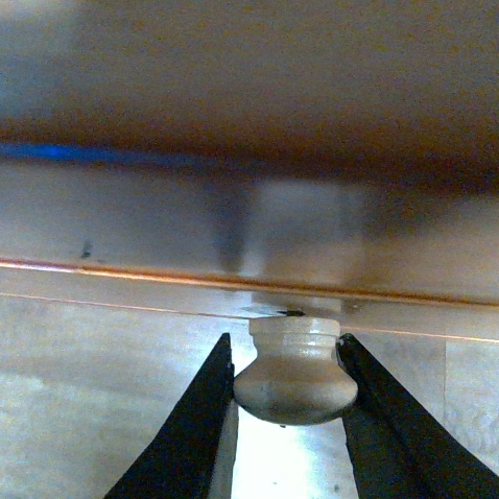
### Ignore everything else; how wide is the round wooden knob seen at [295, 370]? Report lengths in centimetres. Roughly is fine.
2

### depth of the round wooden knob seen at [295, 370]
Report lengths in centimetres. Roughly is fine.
8

